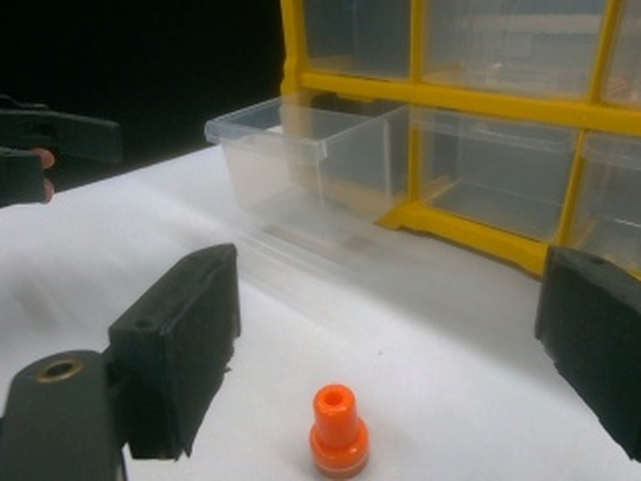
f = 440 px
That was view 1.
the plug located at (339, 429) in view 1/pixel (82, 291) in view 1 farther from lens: Pixel (82, 291) in view 1
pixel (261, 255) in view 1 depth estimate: 35.7 centimeters
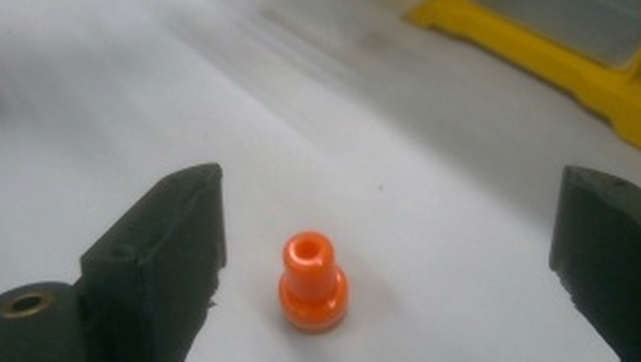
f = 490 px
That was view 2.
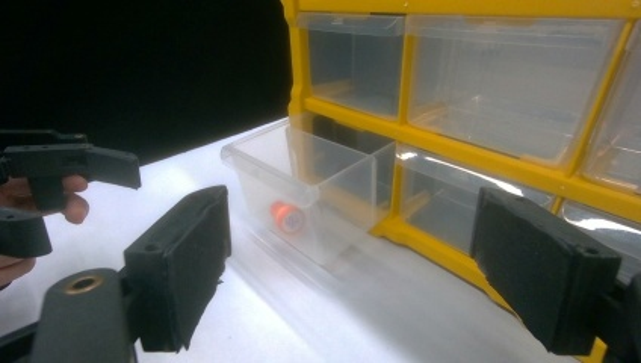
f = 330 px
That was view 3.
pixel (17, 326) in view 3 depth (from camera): 26.3 centimeters
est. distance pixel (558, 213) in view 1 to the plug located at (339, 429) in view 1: 20.4 centimeters
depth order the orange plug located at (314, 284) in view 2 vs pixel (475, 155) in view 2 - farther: Pixel (475, 155) in view 2
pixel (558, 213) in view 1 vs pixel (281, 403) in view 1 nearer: Pixel (281, 403) in view 1
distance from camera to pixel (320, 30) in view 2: 28.1 centimeters
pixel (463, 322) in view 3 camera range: 24.9 centimeters
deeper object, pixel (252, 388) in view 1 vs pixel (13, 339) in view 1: Pixel (13, 339) in view 1
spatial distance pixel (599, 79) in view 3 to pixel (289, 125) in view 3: 24.8 centimeters
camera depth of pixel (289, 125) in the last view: 34.4 centimeters
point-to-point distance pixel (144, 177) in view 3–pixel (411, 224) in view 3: 37.5 centimeters
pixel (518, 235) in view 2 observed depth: 21.4 centimeters
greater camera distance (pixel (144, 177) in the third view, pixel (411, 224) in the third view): Pixel (144, 177) in the third view
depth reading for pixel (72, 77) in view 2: 30.5 centimeters
